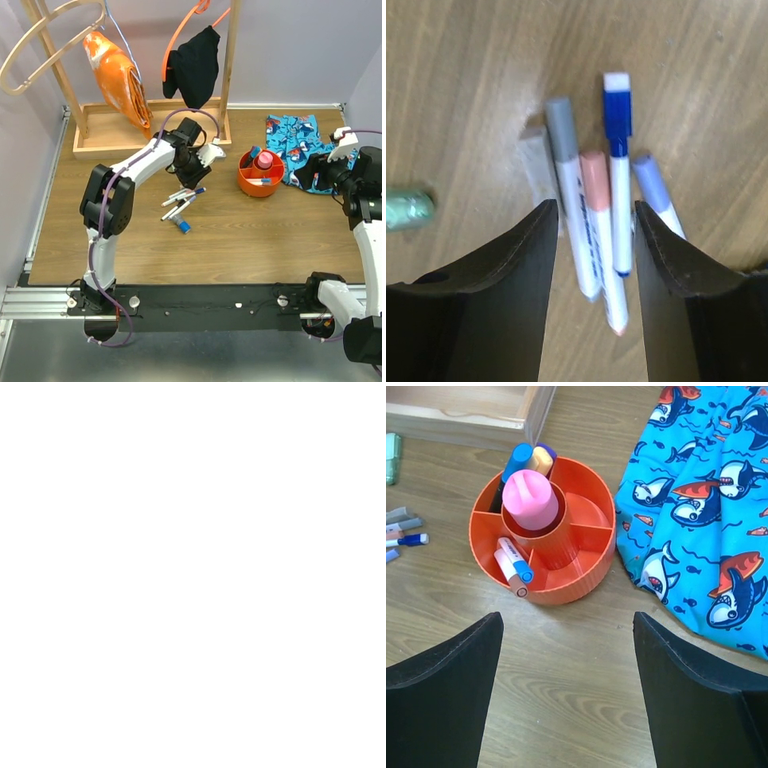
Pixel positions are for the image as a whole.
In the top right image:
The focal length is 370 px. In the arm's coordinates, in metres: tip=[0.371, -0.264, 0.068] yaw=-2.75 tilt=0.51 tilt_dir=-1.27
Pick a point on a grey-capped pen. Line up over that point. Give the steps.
Grey-capped pen: at (562, 133)
Spot straight below the gripper: (594, 172)
Error right in the image ~ -0.015 m
Error up in the image ~ 0.020 m
Image right, in the arm's axes = (cos(yaw), sin(yaw)) = (cos(-2.75), sin(-2.75)) = (-0.924, -0.382)
Image up, in the arm's axes = (-sin(yaw), cos(yaw)) = (0.382, -0.924)
Move = error right * image right + error up * image up = -0.015 * (-0.924, -0.382) + 0.020 * (0.382, -0.924) = (0.022, -0.013) m
New position = tip + move = (0.371, -0.264) + (0.022, -0.013) = (0.393, -0.277) m
Length of the move = sqrt(0.022**2 + (-0.013)**2) = 0.026 m
Lined up before the move (within 0.02 m)? 0.026 >= 0.02, so no
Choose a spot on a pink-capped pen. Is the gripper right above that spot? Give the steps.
Pink-capped pen: at (595, 189)
Spot straight below the gripper: (594, 172)
Error right in the image ~ 0.000 m
Error up in the image ~ -0.010 m
Image right, in the arm's axes = (cos(yaw), sin(yaw)) = (cos(-2.75), sin(-2.75)) = (-0.924, -0.382)
Image up, in the arm's axes = (-sin(yaw), cos(yaw)) = (0.382, -0.924)
Move = error right * image right + error up * image up = 0.000 * (-0.924, -0.382) + (-0.010) * (0.382, -0.924) = (-0.004, 0.009) m
New position = tip + move = (0.371, -0.264) + (-0.004, 0.009) = (0.367, -0.255) m
Length of the move = sqrt((-0.004)**2 + 0.009**2) = 0.010 m
Lined up (within 0.02 m)? 0.010 < 0.02, so yes
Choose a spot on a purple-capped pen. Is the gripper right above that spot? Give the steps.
Purple-capped pen: at (650, 183)
Spot straight below the gripper: (594, 172)
Error right in the image ~ 0.028 m
Error up in the image ~ -0.008 m
Image right, in the arm's axes = (cos(yaw), sin(yaw)) = (cos(-2.75), sin(-2.75)) = (-0.924, -0.382)
Image up, in the arm's axes = (-sin(yaw), cos(yaw)) = (0.382, -0.924)
Move = error right * image right + error up * image up = 0.028 * (-0.924, -0.382) + (-0.008) * (0.382, -0.924) = (-0.029, -0.003) m
New position = tip + move = (0.371, -0.264) + (-0.029, -0.003) = (0.342, -0.267) m
Length of the move = sqrt((-0.029)**2 + (-0.003)**2) = 0.029 m
Lined up (within 0.02 m)? 0.029 >= 0.02, so no
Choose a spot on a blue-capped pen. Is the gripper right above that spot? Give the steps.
Blue-capped pen: at (617, 110)
Spot straight below the gripper: (594, 172)
Error right in the image ~ 0.011 m
Error up in the image ~ 0.031 m
Image right, in the arm's axes = (cos(yaw), sin(yaw)) = (cos(-2.75), sin(-2.75)) = (-0.924, -0.382)
Image up, in the arm's axes = (-sin(yaw), cos(yaw)) = (0.382, -0.924)
Move = error right * image right + error up * image up = 0.011 * (-0.924, -0.382) + 0.031 * (0.382, -0.924) = (0.002, -0.033) m
New position = tip + move = (0.371, -0.264) + (0.002, -0.033) = (0.373, -0.297) m
Length of the move = sqrt(0.002**2 + (-0.033)**2) = 0.033 m
Lined up (within 0.02 m)? 0.033 >= 0.02, so no
